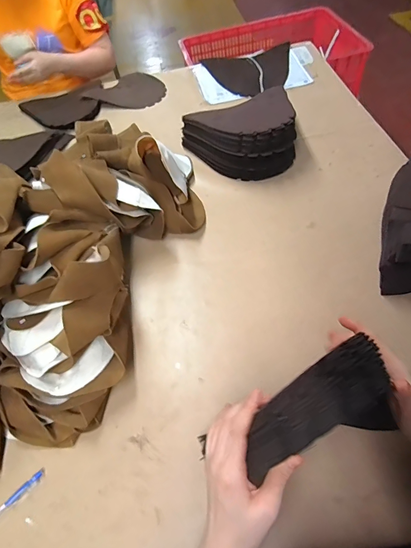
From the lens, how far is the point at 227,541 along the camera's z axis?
0.31m

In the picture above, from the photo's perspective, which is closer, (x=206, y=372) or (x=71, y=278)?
(x=71, y=278)

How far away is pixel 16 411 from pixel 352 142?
31.65 inches

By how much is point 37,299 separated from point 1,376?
11.4cm

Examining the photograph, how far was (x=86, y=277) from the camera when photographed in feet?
1.55

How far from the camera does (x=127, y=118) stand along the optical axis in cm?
90.4

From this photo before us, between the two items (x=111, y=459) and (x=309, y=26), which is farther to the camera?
(x=309, y=26)

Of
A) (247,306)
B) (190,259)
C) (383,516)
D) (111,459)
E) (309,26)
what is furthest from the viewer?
(309,26)

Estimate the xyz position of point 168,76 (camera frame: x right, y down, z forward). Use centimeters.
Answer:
(-10.8, -57.4, 100.1)

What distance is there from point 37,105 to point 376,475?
1.11m

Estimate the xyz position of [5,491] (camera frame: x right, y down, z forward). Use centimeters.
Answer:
(-26.1, 28.4, 45.4)

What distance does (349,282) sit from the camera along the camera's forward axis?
581 mm

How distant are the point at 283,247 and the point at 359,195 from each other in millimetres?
184

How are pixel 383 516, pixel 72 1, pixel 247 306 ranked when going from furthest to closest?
pixel 72 1 → pixel 247 306 → pixel 383 516

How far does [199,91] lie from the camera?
937 mm

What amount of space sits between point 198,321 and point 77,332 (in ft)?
0.63

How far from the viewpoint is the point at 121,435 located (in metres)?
0.48

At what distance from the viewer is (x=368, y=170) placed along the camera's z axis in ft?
2.32

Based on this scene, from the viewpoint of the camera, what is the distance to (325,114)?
0.83 metres

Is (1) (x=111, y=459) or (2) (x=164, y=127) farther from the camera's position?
(2) (x=164, y=127)

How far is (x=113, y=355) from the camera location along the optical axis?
0.49m

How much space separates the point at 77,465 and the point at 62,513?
0.175ft

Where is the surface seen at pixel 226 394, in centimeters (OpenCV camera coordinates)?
(2.9, 17.0, 49.4)
